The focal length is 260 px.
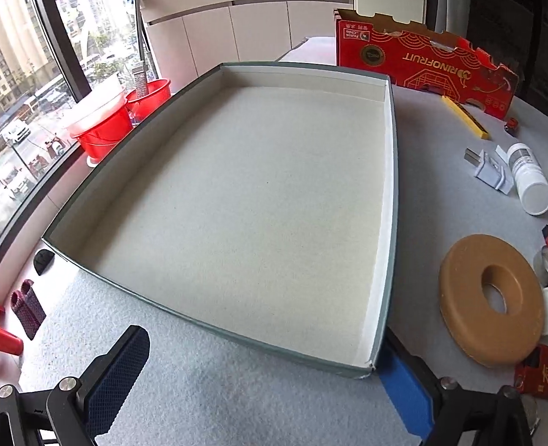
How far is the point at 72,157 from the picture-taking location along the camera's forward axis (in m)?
1.051

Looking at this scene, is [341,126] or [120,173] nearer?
[120,173]

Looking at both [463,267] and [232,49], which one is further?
[232,49]

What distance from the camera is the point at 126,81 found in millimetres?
1286

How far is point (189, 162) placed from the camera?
20.1 cm

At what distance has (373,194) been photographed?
16.7 centimetres

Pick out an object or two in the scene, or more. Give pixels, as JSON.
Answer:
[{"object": "shallow grey-green cardboard tray", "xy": [390, 236]}]

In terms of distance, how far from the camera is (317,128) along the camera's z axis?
219 millimetres

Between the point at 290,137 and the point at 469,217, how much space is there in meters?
0.158

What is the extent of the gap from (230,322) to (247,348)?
1.6 cm

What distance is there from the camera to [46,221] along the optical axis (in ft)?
3.152

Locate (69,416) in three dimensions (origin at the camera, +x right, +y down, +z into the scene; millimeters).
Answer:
(-57, 52, 39)

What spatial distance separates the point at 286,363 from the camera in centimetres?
10.8

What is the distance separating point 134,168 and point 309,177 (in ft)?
0.479

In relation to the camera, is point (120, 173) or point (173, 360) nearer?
point (173, 360)

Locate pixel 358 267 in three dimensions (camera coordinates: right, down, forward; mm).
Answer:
(46, 23, 135)

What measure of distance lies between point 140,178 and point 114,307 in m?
0.113

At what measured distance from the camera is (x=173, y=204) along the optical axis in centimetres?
17.3
